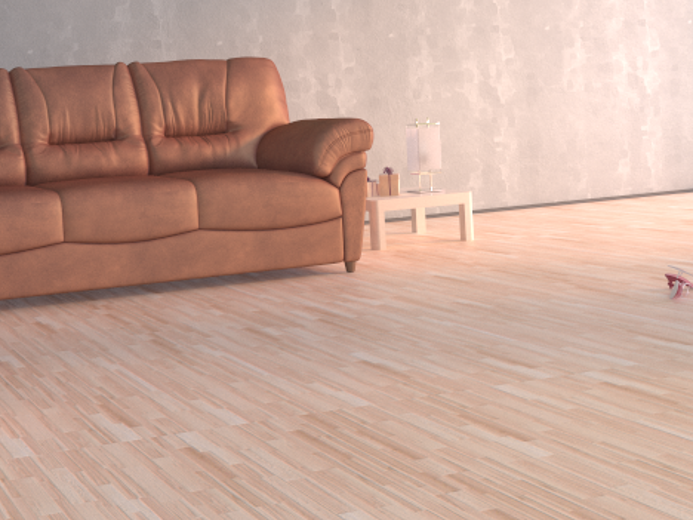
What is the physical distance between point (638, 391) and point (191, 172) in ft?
9.20

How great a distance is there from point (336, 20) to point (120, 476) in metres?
4.97

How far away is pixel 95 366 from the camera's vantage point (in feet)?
12.8

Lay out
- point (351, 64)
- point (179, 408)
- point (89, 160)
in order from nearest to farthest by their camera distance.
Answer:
point (179, 408)
point (89, 160)
point (351, 64)

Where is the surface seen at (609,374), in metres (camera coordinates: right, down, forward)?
(0.68, 0.29, 3.54)

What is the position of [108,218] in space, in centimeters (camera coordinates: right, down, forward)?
(-93, -16, 510)

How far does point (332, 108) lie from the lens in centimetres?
741

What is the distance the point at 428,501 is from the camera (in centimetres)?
254

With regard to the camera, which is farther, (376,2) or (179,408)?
(376,2)

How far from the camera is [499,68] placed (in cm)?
786

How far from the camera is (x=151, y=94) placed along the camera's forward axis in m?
5.90

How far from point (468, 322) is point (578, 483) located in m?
1.76

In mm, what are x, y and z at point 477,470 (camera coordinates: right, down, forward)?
(259, 420, 2726)

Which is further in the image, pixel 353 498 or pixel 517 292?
pixel 517 292

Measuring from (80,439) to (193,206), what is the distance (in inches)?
90.0

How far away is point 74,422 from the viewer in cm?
322

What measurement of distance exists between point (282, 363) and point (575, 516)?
152 centimetres

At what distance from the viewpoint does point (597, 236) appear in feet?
21.3

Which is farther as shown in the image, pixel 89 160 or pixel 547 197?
pixel 547 197

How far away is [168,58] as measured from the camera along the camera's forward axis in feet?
22.8

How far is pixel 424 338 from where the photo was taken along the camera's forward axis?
13.5 ft

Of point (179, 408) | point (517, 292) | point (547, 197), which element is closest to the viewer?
point (179, 408)

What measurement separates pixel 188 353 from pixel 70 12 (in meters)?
3.24
